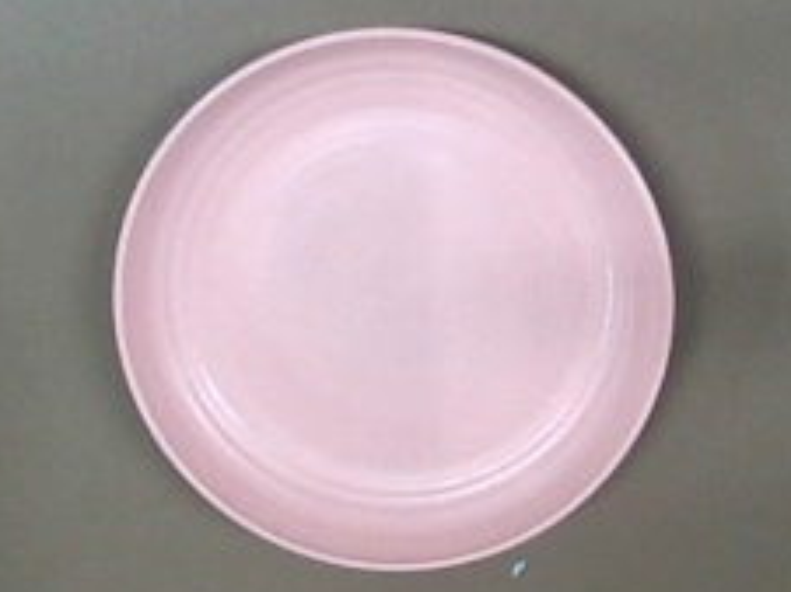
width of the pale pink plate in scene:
20.3cm
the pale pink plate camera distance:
50.2cm
